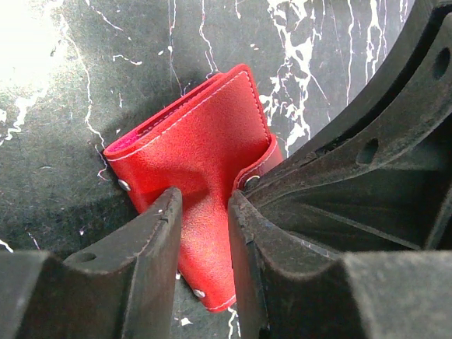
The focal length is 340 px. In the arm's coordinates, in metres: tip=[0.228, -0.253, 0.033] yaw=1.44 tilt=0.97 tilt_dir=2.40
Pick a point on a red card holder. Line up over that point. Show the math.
Red card holder: at (203, 145)
Spot straight below the gripper: (192, 194)
Error right in the picture ≈ 0.004 m
Error up in the picture ≈ 0.022 m
Picture right, in the arm's axes = (cos(yaw), sin(yaw)) = (cos(1.44), sin(1.44)) = (0.130, 0.991)
Picture up, in the arm's axes = (-sin(yaw), cos(yaw)) = (-0.991, 0.130)
Move = error right × picture right + error up × picture up = 0.004 × (0.130, 0.991) + 0.022 × (-0.991, 0.130) = (-0.021, 0.007) m
Target = tip + move = (0.228, -0.253) + (-0.021, 0.007) = (0.207, -0.246) m
Distance to move = √((-0.021)² + 0.007²) = 0.022 m
Lined up already (within 0.02 m)? 0.022 ≥ 0.02, so no
